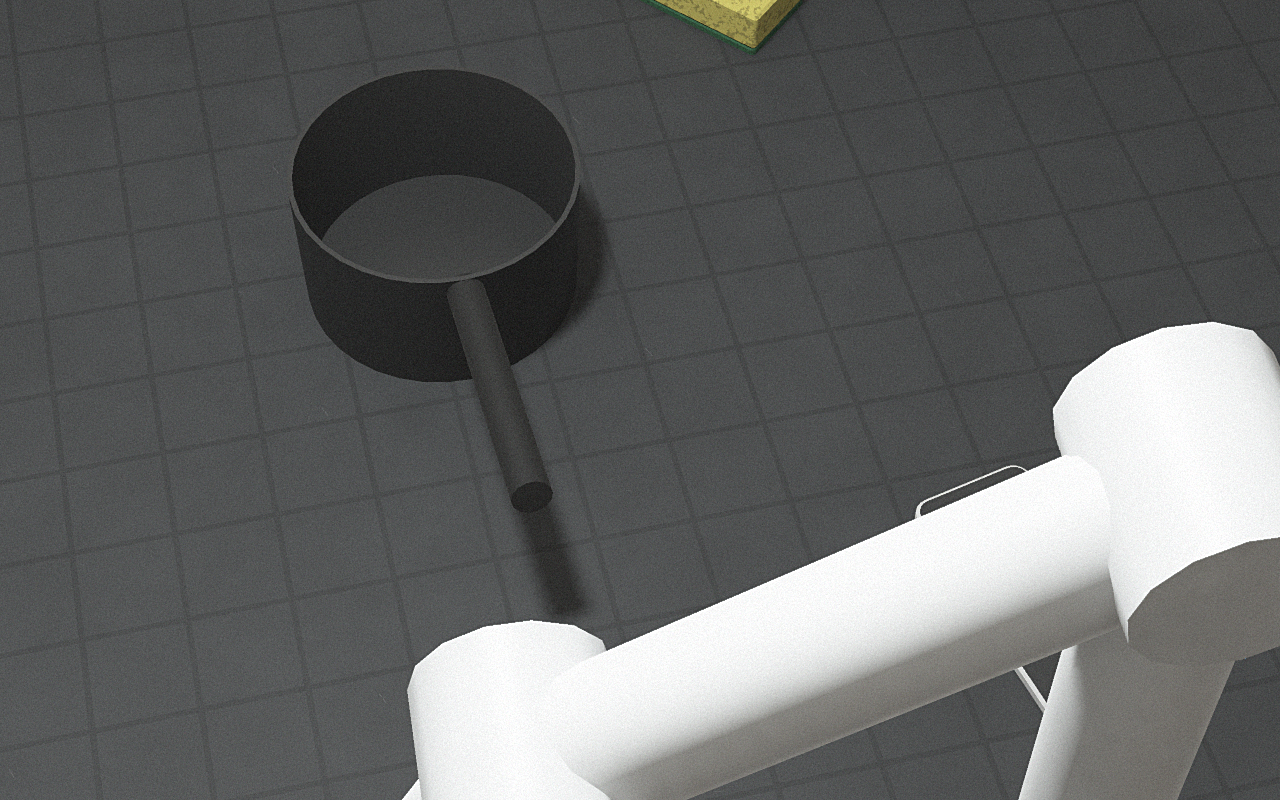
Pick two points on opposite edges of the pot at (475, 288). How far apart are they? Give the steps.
True span ~ 15.8 cm
Edge pixels: (306, 282), (574, 292)
Apparent span = sqrt((574 - 306)**2 + (292 - 282)**2) = 268 px
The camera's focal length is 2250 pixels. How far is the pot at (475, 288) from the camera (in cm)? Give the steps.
Depth = focal length * true span / apparent span = 2250 * 15.8 / 268 = 132.6 cm
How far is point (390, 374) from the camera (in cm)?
133.3
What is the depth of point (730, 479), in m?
1.29
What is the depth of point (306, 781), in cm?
117.5
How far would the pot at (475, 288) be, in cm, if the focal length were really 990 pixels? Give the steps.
Depth = focal length * true span / apparent span = 990 * 15.8 / 268 = 58.4 cm
